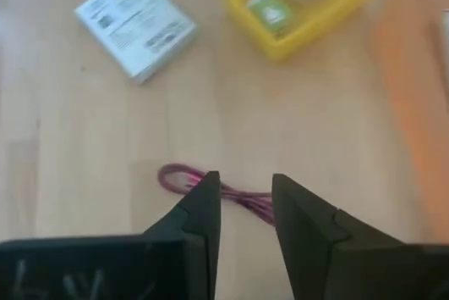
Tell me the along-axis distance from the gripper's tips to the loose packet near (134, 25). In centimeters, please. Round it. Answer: about 22 centimeters
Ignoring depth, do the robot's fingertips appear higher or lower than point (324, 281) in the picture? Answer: higher
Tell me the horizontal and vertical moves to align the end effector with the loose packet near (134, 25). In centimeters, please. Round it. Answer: left by 10 centimeters, up by 7 centimeters
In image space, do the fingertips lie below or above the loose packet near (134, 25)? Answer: below
